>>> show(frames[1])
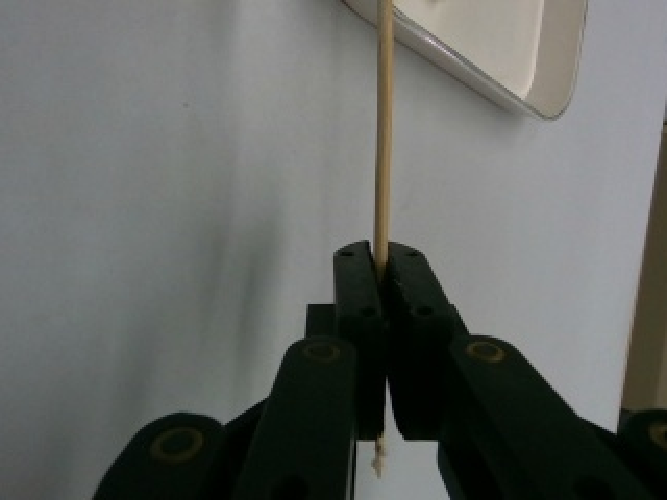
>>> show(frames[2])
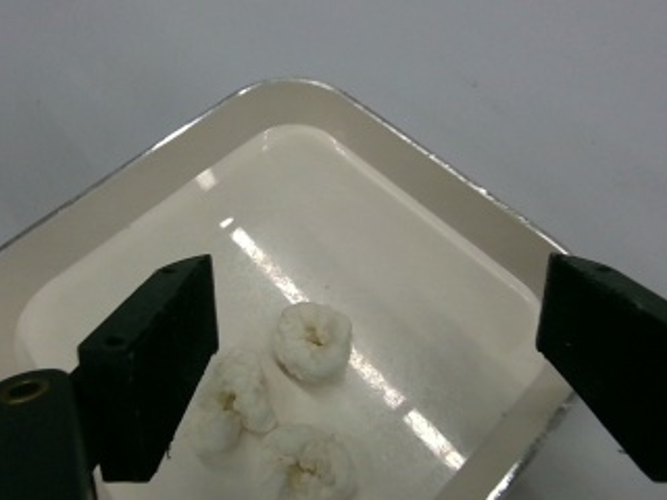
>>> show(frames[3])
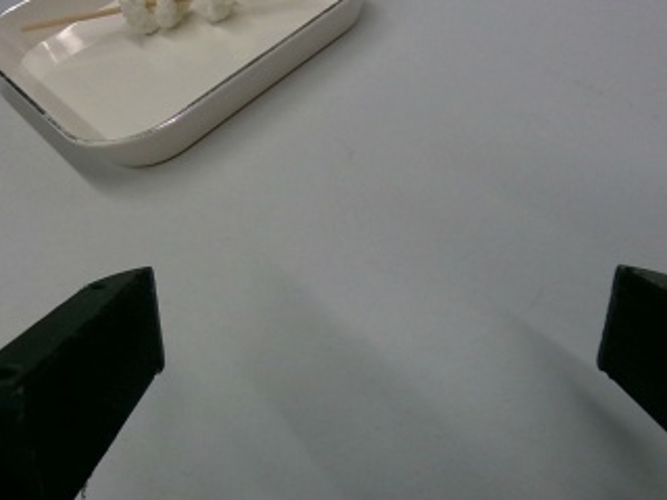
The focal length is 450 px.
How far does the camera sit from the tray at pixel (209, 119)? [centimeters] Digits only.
16.9
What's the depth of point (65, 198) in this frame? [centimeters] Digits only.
17.0
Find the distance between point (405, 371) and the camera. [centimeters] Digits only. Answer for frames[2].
13.4
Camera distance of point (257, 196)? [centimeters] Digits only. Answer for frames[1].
12.0
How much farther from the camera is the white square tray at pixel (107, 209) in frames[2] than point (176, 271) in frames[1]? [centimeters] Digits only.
5.3
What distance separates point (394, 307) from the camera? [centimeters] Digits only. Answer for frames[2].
14.4
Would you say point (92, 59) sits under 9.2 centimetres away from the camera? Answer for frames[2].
No.
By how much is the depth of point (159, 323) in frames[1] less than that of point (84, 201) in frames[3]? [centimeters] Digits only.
6.2
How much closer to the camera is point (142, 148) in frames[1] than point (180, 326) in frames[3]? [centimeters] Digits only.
3.2
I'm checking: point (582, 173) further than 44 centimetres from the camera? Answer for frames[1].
No.
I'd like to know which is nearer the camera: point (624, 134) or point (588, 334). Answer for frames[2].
point (588, 334)
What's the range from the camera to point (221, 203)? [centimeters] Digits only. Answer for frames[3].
15.6
